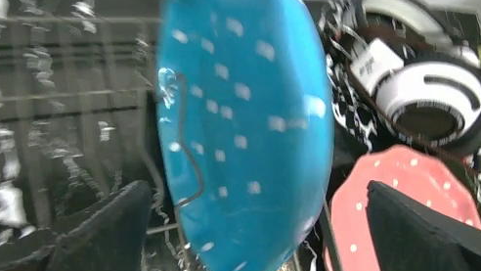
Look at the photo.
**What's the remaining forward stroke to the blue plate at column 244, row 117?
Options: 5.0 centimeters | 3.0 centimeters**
5.0 centimeters

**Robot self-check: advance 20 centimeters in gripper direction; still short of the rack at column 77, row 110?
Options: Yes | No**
No

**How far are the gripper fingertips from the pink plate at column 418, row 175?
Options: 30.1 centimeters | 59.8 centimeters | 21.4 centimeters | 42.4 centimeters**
30.1 centimeters

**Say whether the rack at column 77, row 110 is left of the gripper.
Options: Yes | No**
Yes

